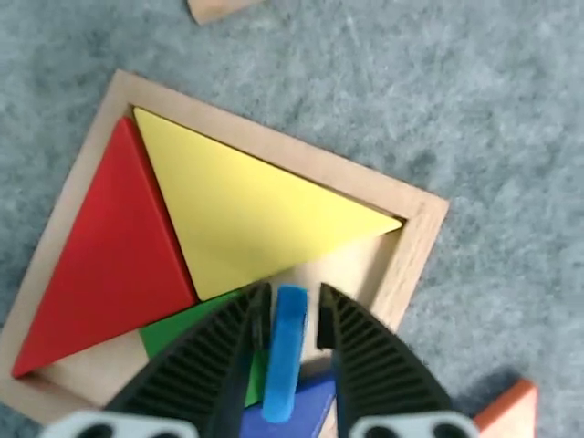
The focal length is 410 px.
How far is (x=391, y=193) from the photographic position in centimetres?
13.1

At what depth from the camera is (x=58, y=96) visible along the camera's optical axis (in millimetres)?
152

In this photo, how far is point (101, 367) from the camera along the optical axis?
0.469 ft

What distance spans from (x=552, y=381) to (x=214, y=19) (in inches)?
6.52

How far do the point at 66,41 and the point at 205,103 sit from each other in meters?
0.06

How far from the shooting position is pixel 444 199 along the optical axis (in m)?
0.14

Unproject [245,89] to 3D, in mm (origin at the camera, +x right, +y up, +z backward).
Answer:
(-20, 46, -146)

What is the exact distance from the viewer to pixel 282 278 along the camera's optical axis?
138 millimetres

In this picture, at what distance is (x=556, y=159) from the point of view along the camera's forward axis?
13.4 cm

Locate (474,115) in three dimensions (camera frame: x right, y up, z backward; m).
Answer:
(0.058, 0.035, -0.138)

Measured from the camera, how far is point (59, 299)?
0.14 metres

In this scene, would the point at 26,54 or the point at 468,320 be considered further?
the point at 26,54

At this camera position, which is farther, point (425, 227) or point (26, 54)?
point (26, 54)

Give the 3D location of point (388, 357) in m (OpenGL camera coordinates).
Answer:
(0.019, -0.031, -0.092)

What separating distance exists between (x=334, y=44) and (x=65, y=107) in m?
0.10

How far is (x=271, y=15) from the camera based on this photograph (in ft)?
0.48

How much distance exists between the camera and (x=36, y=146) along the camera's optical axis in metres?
0.15

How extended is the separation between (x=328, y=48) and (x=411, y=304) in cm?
9.2

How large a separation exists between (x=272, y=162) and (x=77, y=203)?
6.8cm
